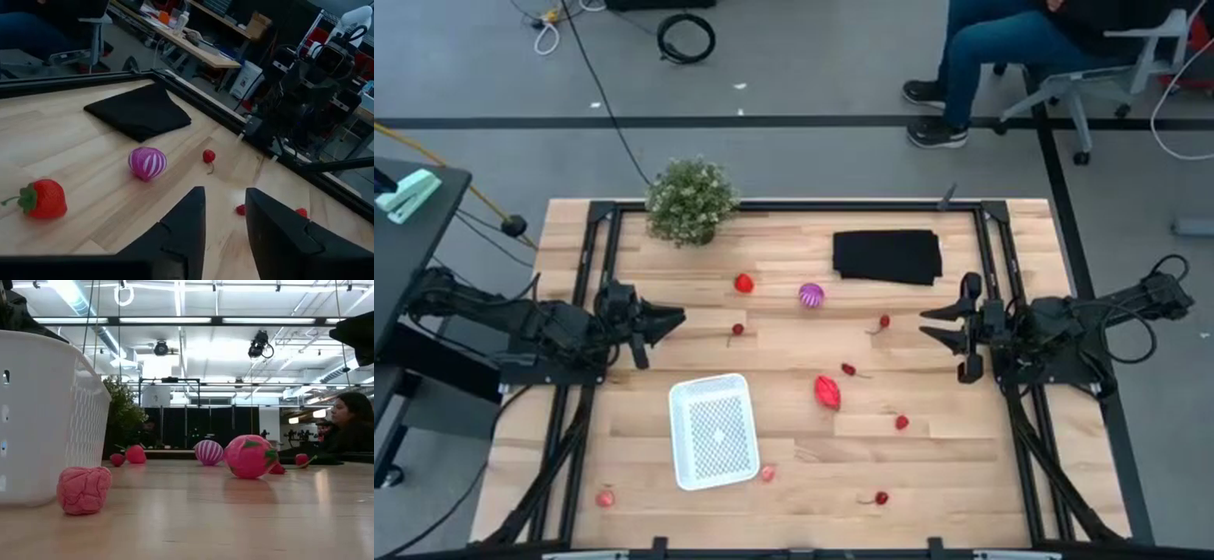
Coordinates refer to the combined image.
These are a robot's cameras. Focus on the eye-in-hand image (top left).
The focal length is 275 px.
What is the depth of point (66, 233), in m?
0.277
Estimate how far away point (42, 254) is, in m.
0.248
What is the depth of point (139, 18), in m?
2.167
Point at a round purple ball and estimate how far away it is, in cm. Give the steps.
Location: (147, 162)
Endpoints: (131, 170), (164, 153)
Size in the image = sqrt((164 - 131)**2 + (170 - 153)**2) = 37 px
Physical size ~ 5.1 cm
Distance = focal length * physical size / size in the image = 275 * 5.1 / 37 = 37.9 cm
